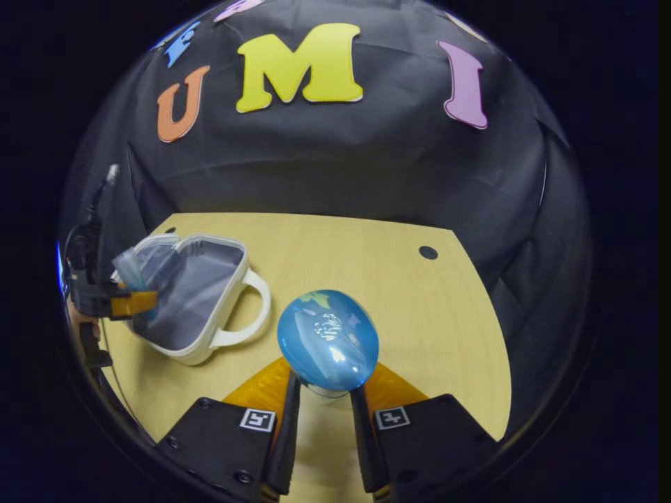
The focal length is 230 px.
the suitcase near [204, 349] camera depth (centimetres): 28.1
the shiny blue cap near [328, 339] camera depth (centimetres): 8.2
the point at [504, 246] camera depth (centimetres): 72.4
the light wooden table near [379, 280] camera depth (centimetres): 47.9
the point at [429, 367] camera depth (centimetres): 30.6
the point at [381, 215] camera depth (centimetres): 71.4
